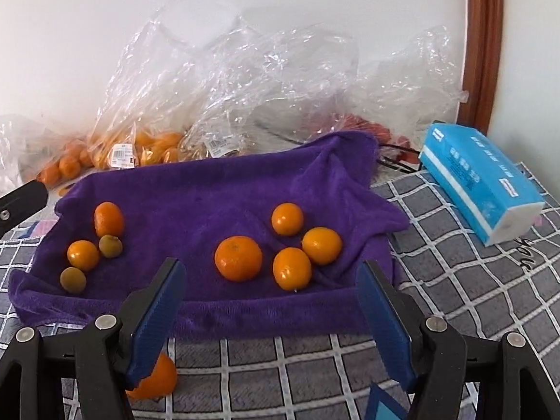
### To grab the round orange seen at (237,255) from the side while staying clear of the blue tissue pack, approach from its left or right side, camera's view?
Left

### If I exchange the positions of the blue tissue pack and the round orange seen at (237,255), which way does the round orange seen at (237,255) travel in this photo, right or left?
Right

